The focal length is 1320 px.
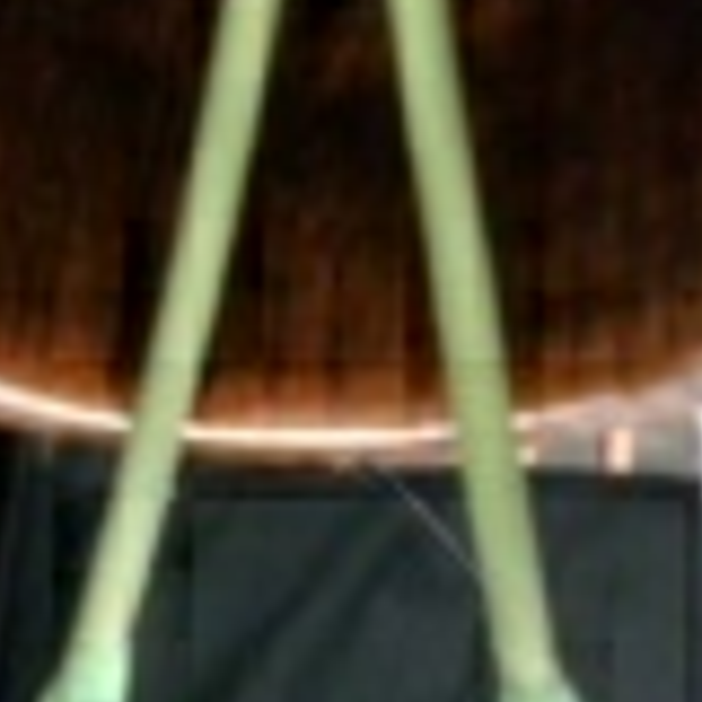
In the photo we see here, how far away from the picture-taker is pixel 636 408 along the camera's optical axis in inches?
3.88

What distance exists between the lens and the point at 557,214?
0.107 meters

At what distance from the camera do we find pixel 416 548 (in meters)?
1.160

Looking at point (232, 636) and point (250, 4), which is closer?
point (250, 4)

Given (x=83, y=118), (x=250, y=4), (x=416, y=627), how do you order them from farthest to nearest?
(x=416, y=627) → (x=83, y=118) → (x=250, y=4)

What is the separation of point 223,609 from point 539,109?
1087 mm

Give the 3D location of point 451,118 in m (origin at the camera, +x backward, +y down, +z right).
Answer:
(-0.096, -0.016, 0.007)

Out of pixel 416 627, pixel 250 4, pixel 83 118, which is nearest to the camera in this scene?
pixel 250 4

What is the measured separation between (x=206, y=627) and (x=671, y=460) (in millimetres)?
1101

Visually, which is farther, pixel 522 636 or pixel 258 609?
pixel 258 609

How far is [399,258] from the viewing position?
0.117m

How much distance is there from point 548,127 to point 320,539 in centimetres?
108.2

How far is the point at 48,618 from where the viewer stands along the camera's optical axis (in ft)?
3.887

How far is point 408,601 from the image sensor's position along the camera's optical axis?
3.749 feet

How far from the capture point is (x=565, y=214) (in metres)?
0.106

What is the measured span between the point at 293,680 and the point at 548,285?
1.065 m

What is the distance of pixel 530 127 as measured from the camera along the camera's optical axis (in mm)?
113

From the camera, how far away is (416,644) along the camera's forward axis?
112.7 centimetres

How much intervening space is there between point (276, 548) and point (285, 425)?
108.3cm

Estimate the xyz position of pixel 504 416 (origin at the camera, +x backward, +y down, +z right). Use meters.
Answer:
(-0.099, 0.005, 0.011)

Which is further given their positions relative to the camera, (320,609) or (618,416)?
(320,609)

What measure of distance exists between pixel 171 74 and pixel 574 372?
0.163 feet

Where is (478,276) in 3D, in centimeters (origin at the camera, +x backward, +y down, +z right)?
(-9.7, -0.5, 0.9)
